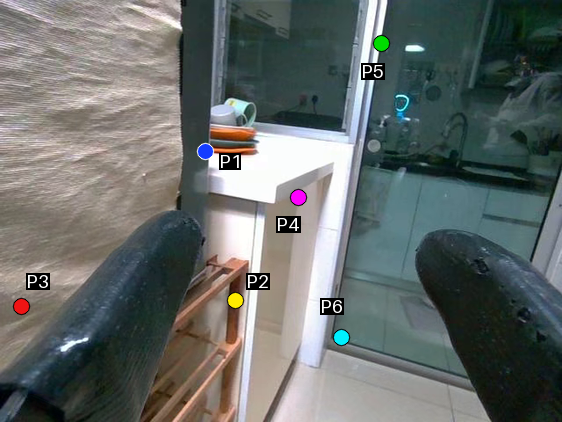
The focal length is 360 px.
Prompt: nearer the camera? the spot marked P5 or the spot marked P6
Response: spot marked P5

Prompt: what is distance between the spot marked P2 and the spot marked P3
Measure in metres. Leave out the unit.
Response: 0.442

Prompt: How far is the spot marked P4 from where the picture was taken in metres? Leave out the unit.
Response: 0.853

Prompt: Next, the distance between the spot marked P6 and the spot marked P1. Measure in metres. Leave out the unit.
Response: 1.044

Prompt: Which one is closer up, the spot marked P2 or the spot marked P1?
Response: spot marked P1

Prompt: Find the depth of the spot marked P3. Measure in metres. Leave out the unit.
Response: 0.275

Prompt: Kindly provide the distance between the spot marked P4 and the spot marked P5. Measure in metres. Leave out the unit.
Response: 0.553

